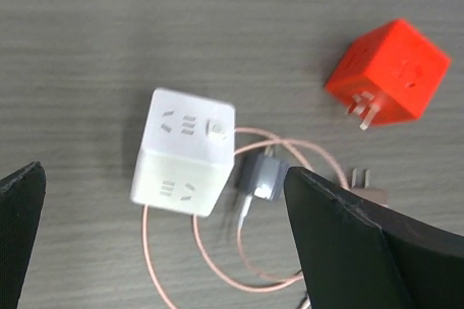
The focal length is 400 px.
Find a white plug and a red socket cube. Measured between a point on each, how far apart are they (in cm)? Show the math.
White plug: at (184, 162), depth ~ 24.7 cm
Red socket cube: at (391, 72), depth ~ 30.7 cm
Difference in the image plane ~ 17.3 cm
Depth difference = 30.7 - 24.7 = 6.0 cm
Distance = sqrt(difference in the image plane**2 + depth difference**2) = sqrt(17.3**2 + 6.0**2) = 18.3 cm
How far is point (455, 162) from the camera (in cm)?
37.7
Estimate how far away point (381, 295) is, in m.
0.084
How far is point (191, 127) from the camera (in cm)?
26.3
